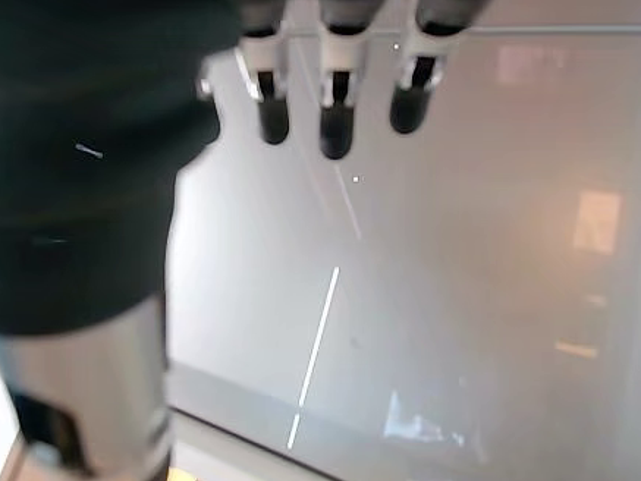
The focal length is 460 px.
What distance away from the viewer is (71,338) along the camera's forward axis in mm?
63

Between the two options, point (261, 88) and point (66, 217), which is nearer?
point (66, 217)

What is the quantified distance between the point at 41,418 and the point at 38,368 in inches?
0.43

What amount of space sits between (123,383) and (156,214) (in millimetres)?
29

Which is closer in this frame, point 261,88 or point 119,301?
point 119,301

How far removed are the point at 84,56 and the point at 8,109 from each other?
0.010 m

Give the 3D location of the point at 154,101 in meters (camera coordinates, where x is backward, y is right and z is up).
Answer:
(-0.056, -0.021, 0.017)

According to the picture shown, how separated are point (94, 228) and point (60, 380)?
2.6cm

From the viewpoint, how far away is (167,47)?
0.053m

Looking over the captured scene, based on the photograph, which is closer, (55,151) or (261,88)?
(55,151)

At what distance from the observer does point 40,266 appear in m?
0.057

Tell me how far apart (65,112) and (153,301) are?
0.103 ft

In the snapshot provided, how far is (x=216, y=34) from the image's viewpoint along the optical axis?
5.8 cm

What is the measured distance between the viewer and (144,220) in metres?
0.062

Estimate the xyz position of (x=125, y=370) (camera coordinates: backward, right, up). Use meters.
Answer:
(-0.071, -0.031, -0.021)

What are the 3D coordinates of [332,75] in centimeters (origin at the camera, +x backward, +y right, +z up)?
(-16.3, 0.4, 5.7)

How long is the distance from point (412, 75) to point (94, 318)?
0.420 ft

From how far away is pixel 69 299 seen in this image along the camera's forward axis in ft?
0.198

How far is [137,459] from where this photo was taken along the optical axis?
7.9 centimetres

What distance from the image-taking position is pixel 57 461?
7.3 centimetres

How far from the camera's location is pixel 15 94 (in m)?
0.047
